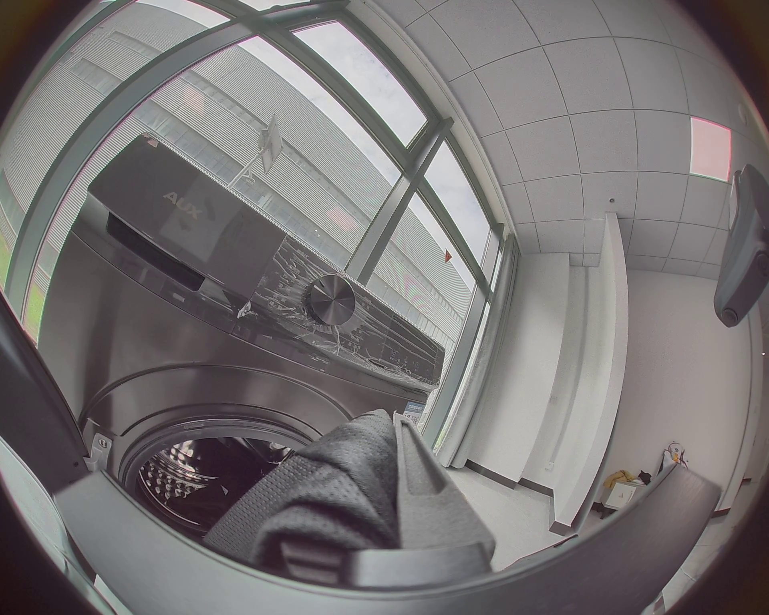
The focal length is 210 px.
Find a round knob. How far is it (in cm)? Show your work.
Position in the image: (331, 301)
Edges: (332, 274), (332, 325)
Span in pixels = 325 − 274 = 51 px
Physical span ≈ 5.8 cm
Depth = focal length × physical span ÷ span in pixels = 210 × 5.8 ÷ 51 = 23.9 cm
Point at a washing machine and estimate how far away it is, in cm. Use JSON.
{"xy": [201, 344], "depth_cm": 15.7}
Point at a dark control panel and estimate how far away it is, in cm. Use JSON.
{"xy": [239, 250], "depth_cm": 17.1}
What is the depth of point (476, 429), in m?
1.998
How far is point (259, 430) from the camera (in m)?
0.198
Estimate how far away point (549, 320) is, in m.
2.045
